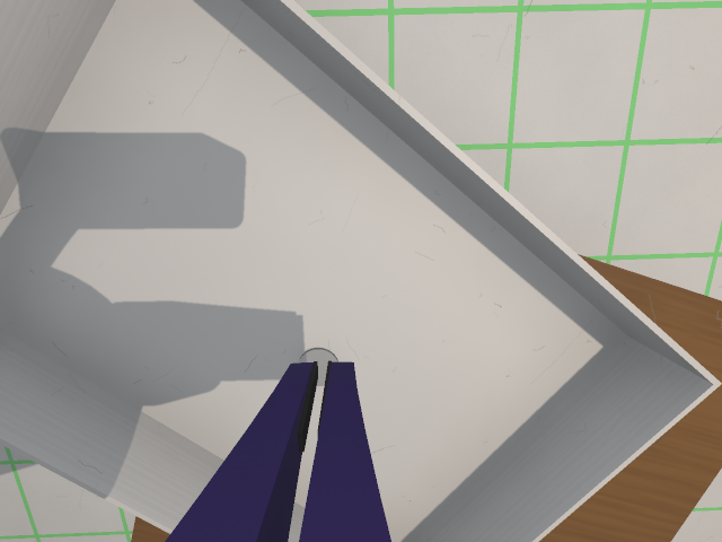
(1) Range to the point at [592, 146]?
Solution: 140 millimetres
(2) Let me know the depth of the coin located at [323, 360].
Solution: 155 millimetres
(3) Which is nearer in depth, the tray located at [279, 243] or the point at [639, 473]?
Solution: the tray located at [279, 243]
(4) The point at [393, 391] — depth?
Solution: 162 millimetres
